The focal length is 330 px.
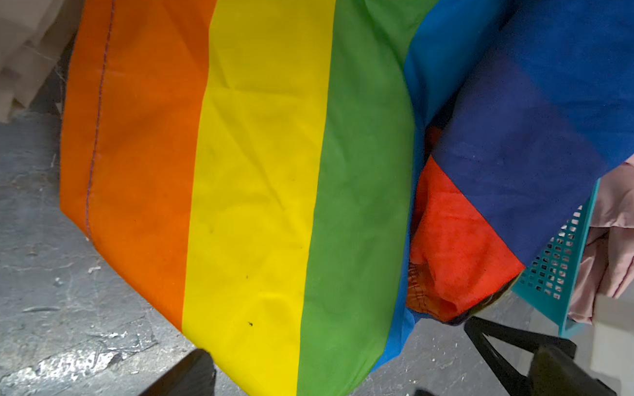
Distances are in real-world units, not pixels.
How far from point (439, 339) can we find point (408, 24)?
0.367 metres

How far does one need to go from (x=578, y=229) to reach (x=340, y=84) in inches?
18.31

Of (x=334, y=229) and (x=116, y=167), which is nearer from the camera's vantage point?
(x=116, y=167)

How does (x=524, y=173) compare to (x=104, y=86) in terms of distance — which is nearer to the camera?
(x=104, y=86)

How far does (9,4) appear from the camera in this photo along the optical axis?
0.428 ft

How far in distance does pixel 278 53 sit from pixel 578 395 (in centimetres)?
14.2

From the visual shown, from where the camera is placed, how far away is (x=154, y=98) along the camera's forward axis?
0.435 ft

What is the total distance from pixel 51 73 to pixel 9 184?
0.044m

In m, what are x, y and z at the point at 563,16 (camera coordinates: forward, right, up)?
(0.154, 0.135, 0.093)

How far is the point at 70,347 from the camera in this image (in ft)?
0.576

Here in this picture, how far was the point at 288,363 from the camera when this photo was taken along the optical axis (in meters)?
0.160

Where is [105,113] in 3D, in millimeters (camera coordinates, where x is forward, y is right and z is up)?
(136, -76, 30)

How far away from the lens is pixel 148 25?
0.129 metres

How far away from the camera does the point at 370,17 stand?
161mm

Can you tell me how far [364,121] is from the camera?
16.0cm

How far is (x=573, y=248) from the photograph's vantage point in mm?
425

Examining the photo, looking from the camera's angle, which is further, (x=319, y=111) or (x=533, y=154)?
(x=533, y=154)

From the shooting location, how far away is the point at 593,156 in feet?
0.525

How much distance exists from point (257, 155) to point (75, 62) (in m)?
0.071

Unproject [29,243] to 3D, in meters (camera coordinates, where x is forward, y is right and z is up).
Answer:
(0.160, -0.116, -0.017)

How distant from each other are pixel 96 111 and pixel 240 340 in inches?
3.98
